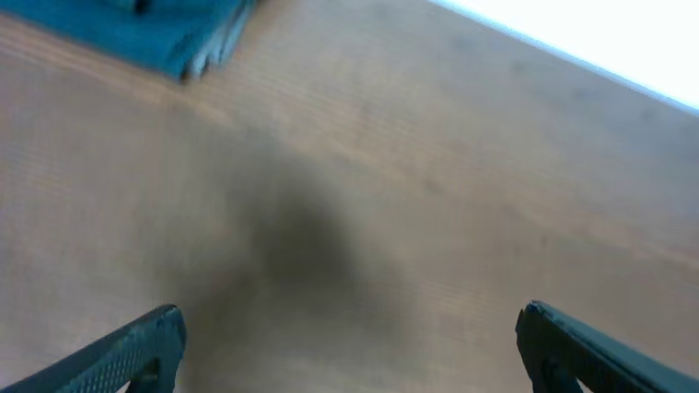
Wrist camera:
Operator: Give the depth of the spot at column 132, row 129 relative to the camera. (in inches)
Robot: 10.0 inches
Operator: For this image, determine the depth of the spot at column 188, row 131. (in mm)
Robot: 268 millimetres
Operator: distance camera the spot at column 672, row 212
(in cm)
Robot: 42.7 centimetres
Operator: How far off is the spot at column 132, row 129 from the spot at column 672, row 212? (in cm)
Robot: 57.9 centimetres
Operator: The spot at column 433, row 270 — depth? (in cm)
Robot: 27.7 centimetres
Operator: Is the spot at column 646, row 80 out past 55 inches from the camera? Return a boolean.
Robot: false
